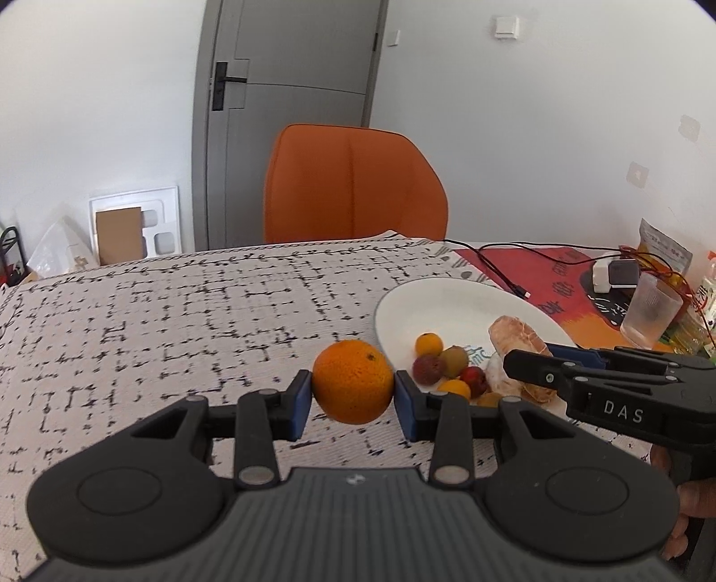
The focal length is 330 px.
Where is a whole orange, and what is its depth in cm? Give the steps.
Pixel: (351, 374)
Edge pixels: (352, 340), (352, 424)
Apparent span = 424 - 340 = 84 px
Physical span: about 3.8 cm
Distance = focal length * physical span / apparent span = 330 * 3.8 / 84 = 14.9 cm
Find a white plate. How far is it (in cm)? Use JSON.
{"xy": [458, 310], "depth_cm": 34.4}
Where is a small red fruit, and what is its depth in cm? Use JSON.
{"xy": [473, 376], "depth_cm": 24.7}
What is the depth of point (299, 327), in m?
0.31
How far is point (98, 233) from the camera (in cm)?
120.1
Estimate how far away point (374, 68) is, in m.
1.42
